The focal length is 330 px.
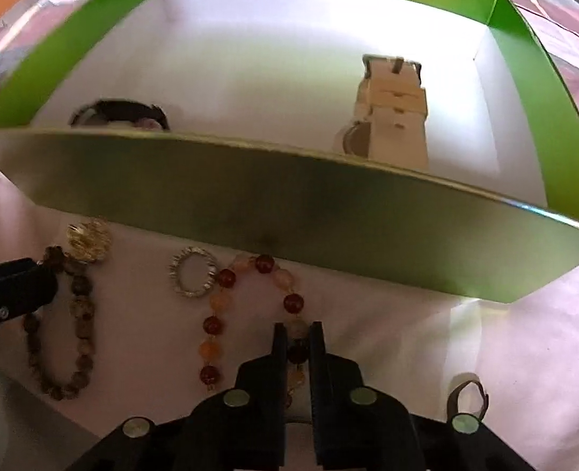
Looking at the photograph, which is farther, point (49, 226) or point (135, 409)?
point (49, 226)

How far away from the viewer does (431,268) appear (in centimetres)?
11.6

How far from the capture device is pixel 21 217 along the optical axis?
159 mm

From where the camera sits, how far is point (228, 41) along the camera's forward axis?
0.731ft

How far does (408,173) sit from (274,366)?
0.210 ft

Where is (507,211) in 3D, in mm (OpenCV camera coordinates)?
(58, -7, 74)

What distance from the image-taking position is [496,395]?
0.368 ft

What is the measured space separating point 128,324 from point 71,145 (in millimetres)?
81

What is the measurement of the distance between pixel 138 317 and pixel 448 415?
140mm

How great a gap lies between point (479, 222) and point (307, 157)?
5.1cm

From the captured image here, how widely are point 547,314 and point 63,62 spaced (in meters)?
0.32

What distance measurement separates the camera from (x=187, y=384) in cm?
12.0

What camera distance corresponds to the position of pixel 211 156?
0.280 ft

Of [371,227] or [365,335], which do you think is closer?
[371,227]

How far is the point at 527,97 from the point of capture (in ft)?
0.43

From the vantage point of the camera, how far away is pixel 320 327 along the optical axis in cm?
11.7

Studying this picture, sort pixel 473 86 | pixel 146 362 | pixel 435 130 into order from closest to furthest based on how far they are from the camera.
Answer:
pixel 146 362, pixel 435 130, pixel 473 86

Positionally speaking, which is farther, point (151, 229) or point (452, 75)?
point (452, 75)

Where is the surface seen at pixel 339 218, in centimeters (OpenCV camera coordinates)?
(1.5, -0.5, 10.0)

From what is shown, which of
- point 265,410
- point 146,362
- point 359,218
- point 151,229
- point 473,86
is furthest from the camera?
point 473,86

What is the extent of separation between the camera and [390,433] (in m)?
0.06

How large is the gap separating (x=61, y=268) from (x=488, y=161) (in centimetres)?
24.4

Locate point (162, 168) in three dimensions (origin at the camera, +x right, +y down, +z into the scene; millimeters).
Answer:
(-39, -21, 96)
